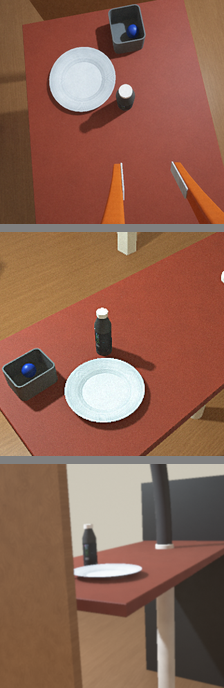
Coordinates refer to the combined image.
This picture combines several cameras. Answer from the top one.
The arm brings its fingertips to the plate located at (82, 79) by translating the gripper 124 millimeters to the left, 4 millimeters up and 423 millimeters forward.
Along the gripper's pointing direction, the bottle located at (125, 99) lies ahead of the fingertips by 262 millimeters.
